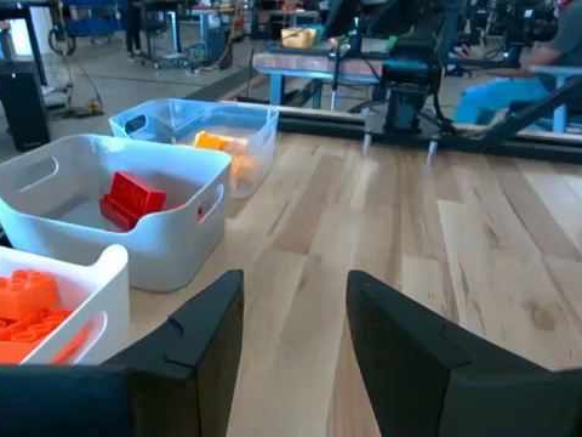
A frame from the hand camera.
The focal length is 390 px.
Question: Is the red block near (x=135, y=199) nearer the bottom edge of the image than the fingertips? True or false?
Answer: False

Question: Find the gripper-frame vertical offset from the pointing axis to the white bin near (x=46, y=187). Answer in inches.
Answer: Down by 1.9in

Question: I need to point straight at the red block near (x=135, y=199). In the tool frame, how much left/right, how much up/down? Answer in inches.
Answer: Left by 5.4in, down by 2.1in

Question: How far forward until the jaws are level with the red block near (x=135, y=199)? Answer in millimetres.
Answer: About 268mm

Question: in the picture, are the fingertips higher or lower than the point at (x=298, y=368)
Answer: Higher

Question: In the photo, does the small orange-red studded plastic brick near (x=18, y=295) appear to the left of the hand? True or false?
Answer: True

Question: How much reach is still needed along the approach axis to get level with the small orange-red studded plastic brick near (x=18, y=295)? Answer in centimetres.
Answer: About 12.0cm

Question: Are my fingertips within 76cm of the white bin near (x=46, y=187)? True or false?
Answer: True

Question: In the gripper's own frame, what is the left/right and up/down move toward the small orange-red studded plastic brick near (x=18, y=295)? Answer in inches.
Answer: Left by 6.6in, down by 2.9in

